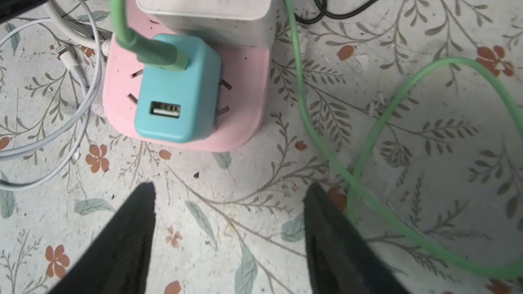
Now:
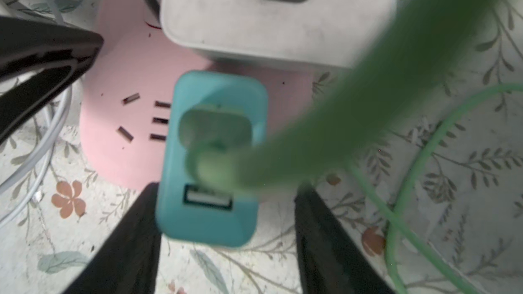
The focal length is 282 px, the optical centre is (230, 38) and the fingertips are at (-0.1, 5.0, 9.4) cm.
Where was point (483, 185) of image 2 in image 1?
[437, 152]
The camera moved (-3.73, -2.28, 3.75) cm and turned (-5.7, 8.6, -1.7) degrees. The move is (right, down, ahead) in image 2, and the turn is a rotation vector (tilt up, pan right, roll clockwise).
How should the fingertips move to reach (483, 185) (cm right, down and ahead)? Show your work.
Match in image 1: (437, 152)
Lens distortion: small
With the camera's turn undone = (437, 152) rotated by (5.7, -8.6, 1.7) degrees = (370, 117)
Shift in x = 370 − 483 = -113 px
Pixels from centre = 370 − 230 = 140 px
Depth = (focal length × move right − pixels from centre × move ahead) ÷ shift = (282 × (-3.73) − 140 × 3.75) ÷ (-113) = (-1051.86 − 525) ÷ (-113) = -1576.86 ÷ (-113) = 14.0 cm
Right of the camera ≈ 12.6 cm
Down from the camera ≈ 6.9 cm
Offset = (right, down, depth) − fingertips = (12.6, 6.9, 14.0) − (-0.1, 5.0, 9.4) = (12.7, 1.9, 4.6) cm
Between the fingers? no
